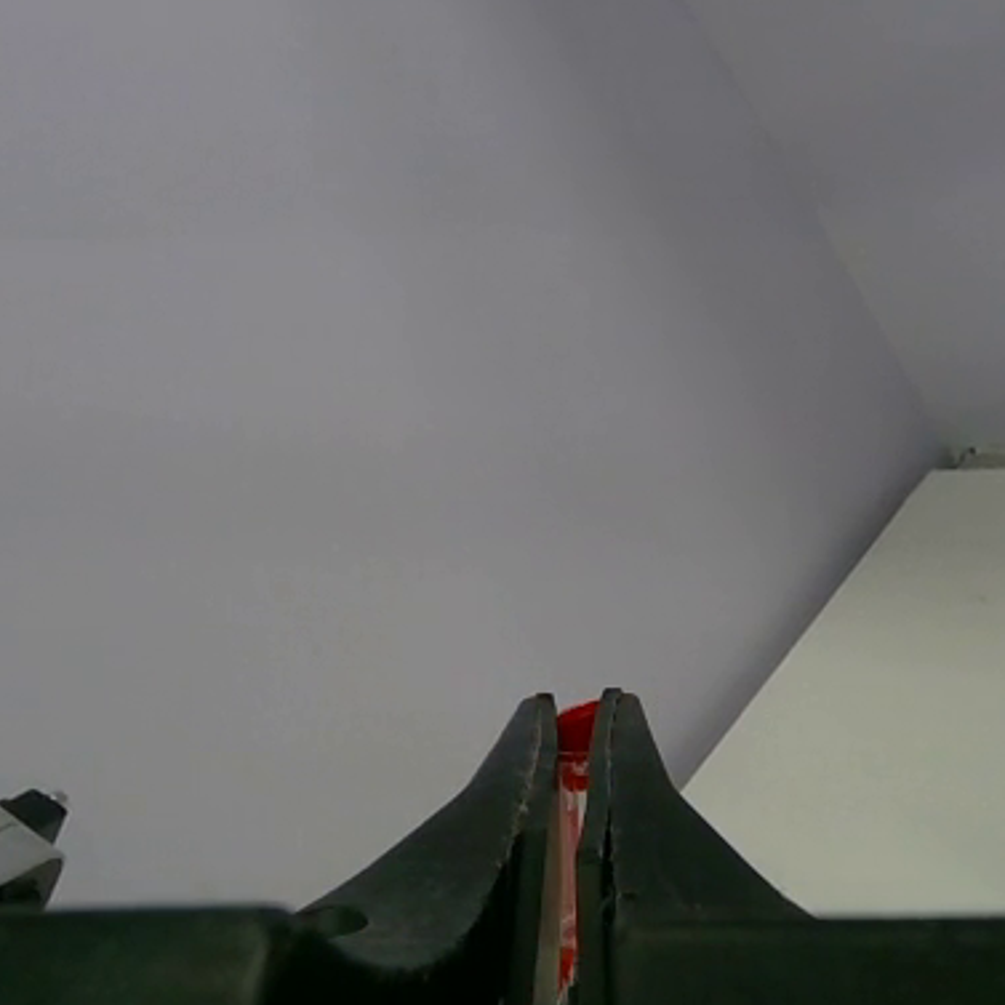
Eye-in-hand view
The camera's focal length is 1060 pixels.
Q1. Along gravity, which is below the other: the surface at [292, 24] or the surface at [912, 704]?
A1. Of the surface at [292, 24] and the surface at [912, 704], the surface at [912, 704] is lower.

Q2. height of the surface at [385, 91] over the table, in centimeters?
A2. Measured up from the table, the surface at [385, 91] is at 45.2cm.

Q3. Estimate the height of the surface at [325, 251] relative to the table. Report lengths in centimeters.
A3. Relative to the table, the height of the surface at [325, 251] is 40.4cm.

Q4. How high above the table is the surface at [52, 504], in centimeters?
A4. Measured up from the table, the surface at [52, 504] is at 39.1cm.

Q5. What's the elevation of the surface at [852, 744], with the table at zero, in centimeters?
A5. The surface at [852, 744] is 0.0cm above the table.

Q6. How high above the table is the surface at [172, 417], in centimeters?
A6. Relative to the table, the height of the surface at [172, 417] is 38.7cm.

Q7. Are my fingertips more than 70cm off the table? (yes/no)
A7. no

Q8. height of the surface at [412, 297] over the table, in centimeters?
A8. Relative to the table, the height of the surface at [412, 297] is 35.4cm.

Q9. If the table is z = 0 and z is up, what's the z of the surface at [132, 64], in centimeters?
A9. The surface at [132, 64] is 53.2cm above the table.

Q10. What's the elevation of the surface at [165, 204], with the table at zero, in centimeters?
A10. Measured up from the table, the surface at [165, 204] is at 47.1cm.

